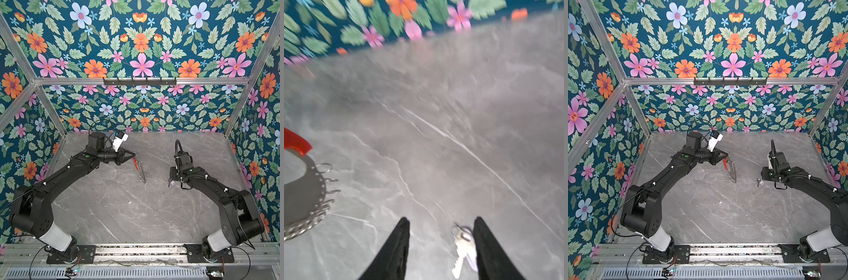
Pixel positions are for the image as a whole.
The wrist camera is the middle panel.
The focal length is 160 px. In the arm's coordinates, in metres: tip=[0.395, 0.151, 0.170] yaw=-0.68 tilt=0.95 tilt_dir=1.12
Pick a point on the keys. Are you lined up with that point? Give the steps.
Keys: pixel (463, 247)
Spot straight below the gripper: (470, 219)
Error right in the image ≈ -0.013 m
Error up in the image ≈ -0.032 m
Image right, in the arm's axes = (cos(yaw), sin(yaw)) = (cos(-0.68), sin(-0.68)) = (0.778, -0.629)
Image up, in the arm's axes = (-sin(yaw), cos(yaw)) = (0.629, 0.778)
Move = error right × image right + error up × image up = -0.013 × (0.778, -0.629) + (-0.032) × (0.629, 0.778) = (-0.030, -0.017) m
Target = tip + move = (0.395, 0.151) + (-0.030, -0.017) = (0.365, 0.134) m
Distance to move = √((-0.030)² + (-0.017)²) = 0.034 m
Lined up (within 0.02 m)? 0.034 ≥ 0.02, so no
